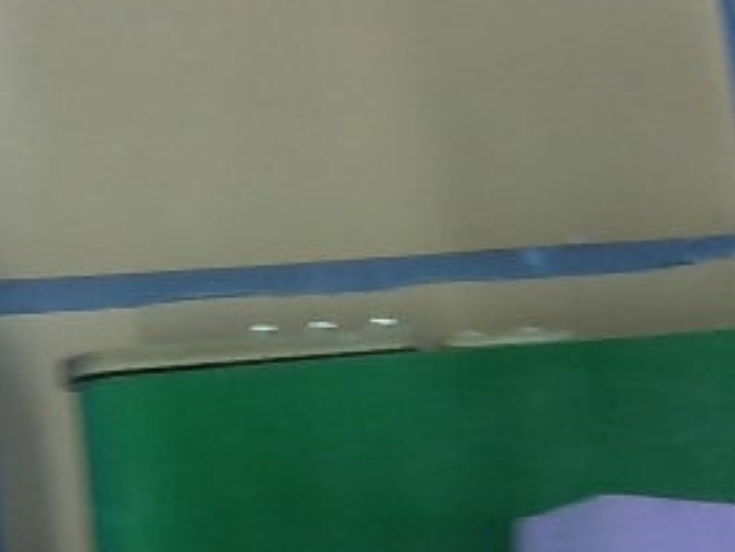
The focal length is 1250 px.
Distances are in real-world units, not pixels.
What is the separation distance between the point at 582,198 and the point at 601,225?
10 millimetres

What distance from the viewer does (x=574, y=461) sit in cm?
29.5

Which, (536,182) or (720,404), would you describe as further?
(536,182)

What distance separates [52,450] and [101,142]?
0.295ft

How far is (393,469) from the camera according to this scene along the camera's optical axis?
28.8cm

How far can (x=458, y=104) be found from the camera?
385mm

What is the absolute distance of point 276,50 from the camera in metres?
0.381

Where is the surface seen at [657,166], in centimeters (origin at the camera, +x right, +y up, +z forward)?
(9.0, 3.3, 38.9)

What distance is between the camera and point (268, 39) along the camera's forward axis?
1.251 ft

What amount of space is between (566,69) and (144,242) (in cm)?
13.9

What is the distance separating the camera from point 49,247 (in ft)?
1.173

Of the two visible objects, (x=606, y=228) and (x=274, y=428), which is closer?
(x=274, y=428)

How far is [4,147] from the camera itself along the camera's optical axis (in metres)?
0.363

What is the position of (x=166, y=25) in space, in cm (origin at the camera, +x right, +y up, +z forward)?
(-5.9, 7.2, 37.8)

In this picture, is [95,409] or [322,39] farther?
[322,39]

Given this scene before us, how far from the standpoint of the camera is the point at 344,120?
37.9 cm

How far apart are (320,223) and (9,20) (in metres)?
0.106

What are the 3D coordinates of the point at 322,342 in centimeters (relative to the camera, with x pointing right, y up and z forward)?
(-1.3, -1.9, 35.8)

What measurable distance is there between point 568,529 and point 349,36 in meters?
0.178

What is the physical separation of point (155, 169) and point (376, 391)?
0.374 feet

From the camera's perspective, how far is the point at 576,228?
1.249ft
